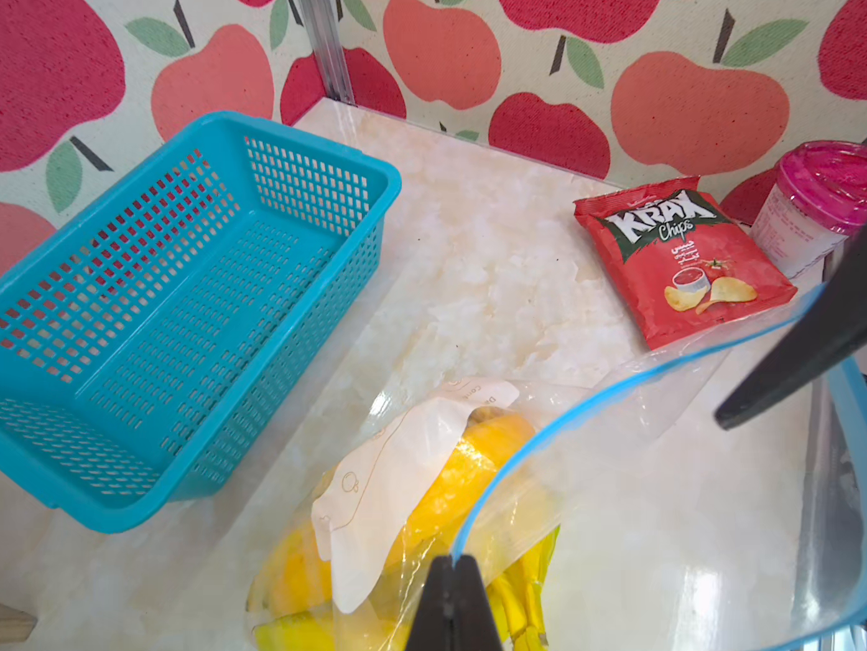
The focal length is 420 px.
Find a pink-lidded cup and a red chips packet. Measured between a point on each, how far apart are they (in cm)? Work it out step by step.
Pink-lidded cup: at (832, 176), depth ~ 37.3 cm
Red chips packet: at (691, 272), depth ~ 42.7 cm
Difference in the image plane ~ 11.9 cm
Depth difference = 42.7 - 37.3 = 5.4 cm
Total distance = sqrt(difference in the image plane**2 + depth difference**2) = sqrt(11.9**2 + 5.4**2) = 13.1 cm
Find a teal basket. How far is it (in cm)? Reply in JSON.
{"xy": [115, 373], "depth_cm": 42.4}
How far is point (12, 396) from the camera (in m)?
0.36
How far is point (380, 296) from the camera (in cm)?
46.6
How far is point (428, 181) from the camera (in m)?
0.56
